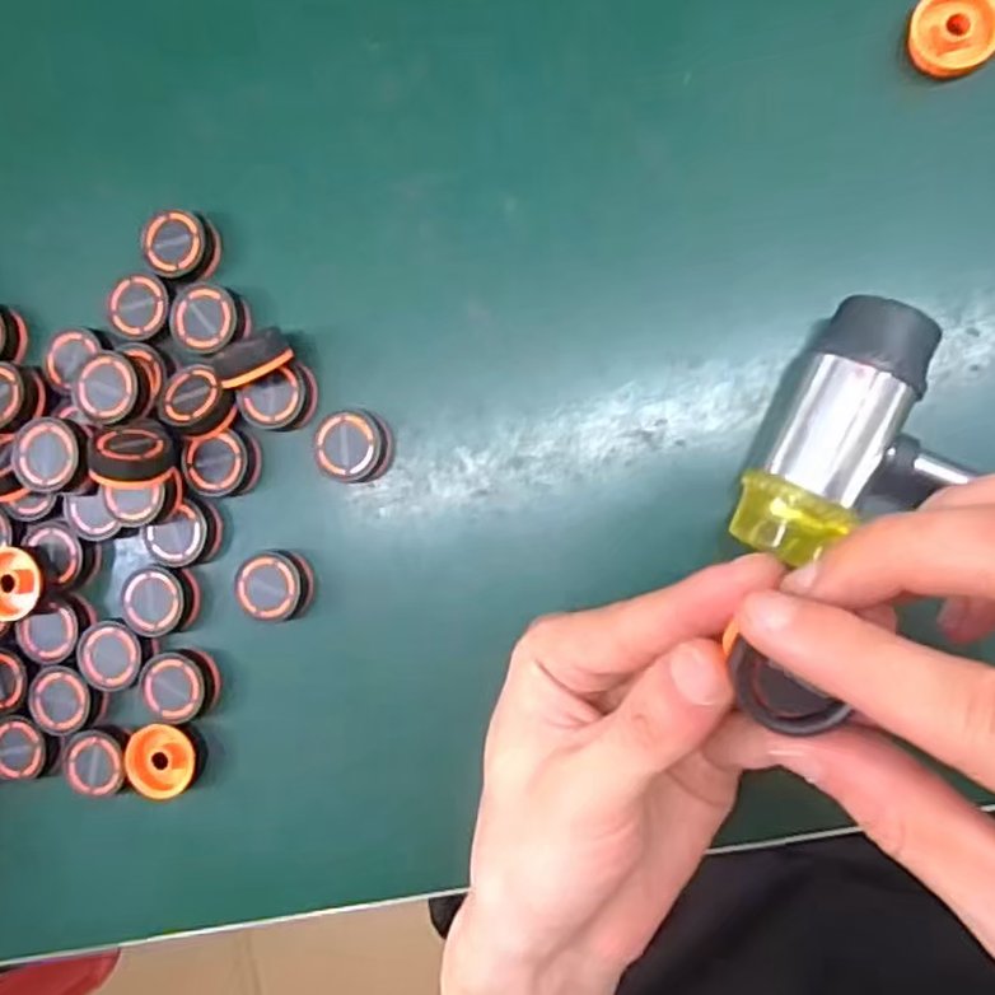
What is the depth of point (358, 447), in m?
0.28
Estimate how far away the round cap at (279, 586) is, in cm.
29.3
